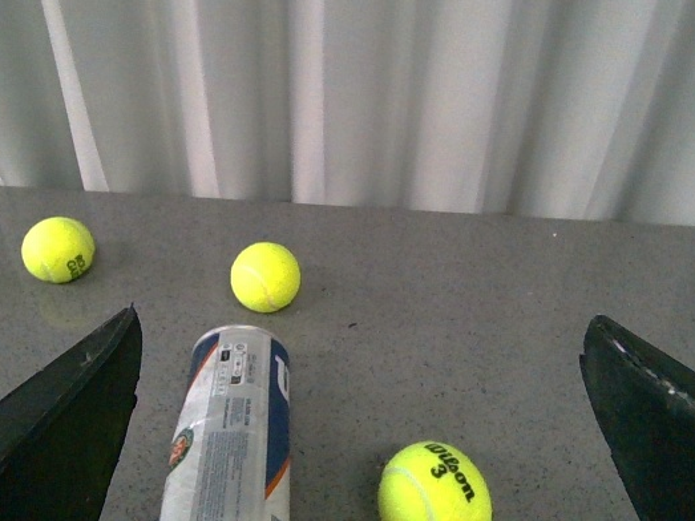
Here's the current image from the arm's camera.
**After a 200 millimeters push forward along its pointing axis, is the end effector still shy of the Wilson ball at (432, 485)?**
no

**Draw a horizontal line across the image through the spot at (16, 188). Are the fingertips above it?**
no

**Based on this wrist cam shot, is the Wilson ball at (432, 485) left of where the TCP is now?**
no

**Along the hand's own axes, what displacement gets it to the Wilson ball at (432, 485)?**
62 millimeters to the right; 220 millimeters down; 106 millimeters forward

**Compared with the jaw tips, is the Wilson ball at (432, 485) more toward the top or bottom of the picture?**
bottom

